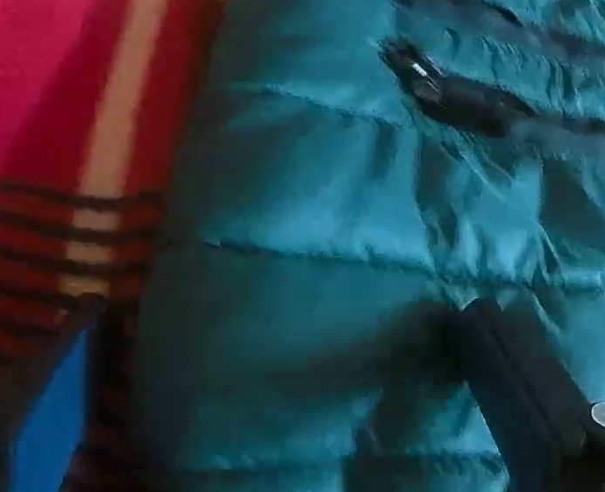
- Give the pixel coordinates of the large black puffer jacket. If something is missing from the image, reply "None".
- None
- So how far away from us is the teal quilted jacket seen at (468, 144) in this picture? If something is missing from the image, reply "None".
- 139 mm.
